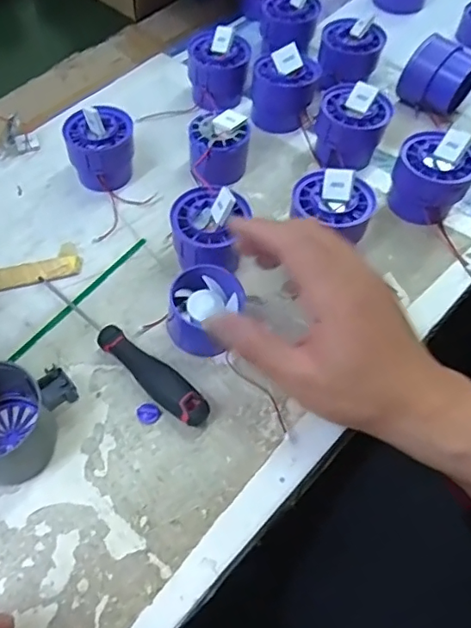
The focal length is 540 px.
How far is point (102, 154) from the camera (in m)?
0.417
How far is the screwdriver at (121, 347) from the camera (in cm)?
36.4
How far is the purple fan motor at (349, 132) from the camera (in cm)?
44.2
